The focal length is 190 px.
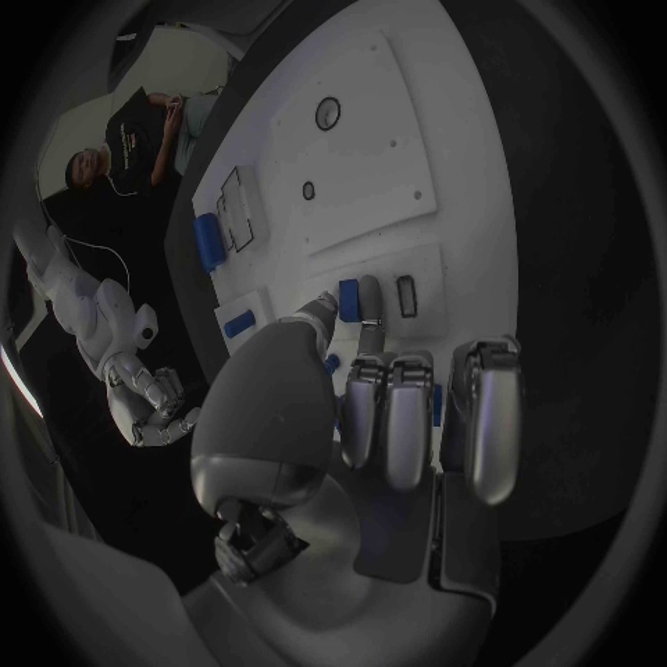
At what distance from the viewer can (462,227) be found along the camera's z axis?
9.7cm

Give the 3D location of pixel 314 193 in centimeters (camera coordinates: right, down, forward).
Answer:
(-1.7, -8.7, 13.1)

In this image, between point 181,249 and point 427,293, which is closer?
point 427,293

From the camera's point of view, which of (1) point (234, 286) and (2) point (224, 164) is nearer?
(2) point (224, 164)

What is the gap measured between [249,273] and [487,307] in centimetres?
24.4

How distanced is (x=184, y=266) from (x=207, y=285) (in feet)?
0.480

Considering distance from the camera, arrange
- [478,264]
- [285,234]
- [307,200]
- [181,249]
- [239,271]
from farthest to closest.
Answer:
[181,249] → [239,271] → [285,234] → [307,200] → [478,264]

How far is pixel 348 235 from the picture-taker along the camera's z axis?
0.430ft

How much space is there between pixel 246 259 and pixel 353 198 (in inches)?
6.07

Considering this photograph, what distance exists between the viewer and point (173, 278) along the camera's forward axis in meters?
0.454

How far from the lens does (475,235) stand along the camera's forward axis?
0.307 feet

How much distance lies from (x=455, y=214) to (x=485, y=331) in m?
0.068

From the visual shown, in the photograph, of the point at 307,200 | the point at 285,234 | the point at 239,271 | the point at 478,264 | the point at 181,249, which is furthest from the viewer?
the point at 181,249

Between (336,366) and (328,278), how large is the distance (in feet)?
0.244

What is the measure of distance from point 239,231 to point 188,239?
0.259 metres

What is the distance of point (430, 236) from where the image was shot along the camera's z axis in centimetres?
11.0

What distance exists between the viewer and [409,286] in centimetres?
12.1

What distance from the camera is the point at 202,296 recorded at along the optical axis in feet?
1.138

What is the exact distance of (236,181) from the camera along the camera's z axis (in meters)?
0.151

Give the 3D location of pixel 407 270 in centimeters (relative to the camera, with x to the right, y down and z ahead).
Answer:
(4.8, -3.4, 11.8)

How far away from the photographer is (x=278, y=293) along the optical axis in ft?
0.661

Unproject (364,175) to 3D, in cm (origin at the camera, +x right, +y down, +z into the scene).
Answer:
(1.9, -8.5, 10.9)
